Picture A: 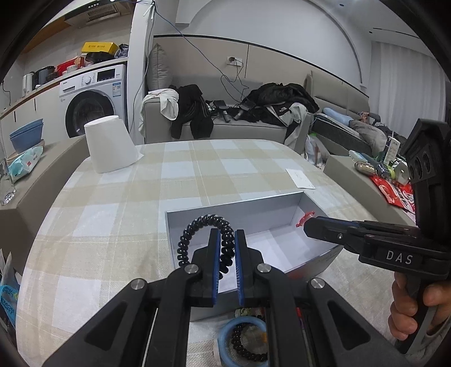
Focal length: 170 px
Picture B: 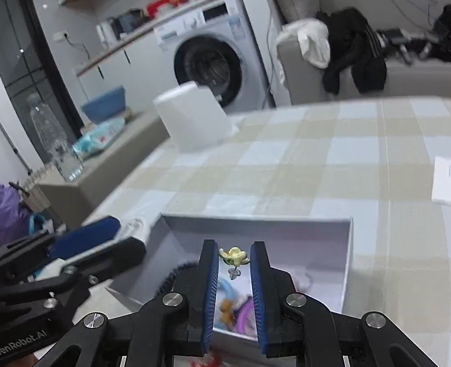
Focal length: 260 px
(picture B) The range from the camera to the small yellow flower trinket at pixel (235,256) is thirteen centimetres.
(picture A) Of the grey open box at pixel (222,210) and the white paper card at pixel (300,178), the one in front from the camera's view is the grey open box.
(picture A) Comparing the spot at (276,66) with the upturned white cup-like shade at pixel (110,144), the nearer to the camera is the upturned white cup-like shade at pixel (110,144).
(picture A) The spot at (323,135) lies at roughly one hundred seventy-eight centimetres from the camera.
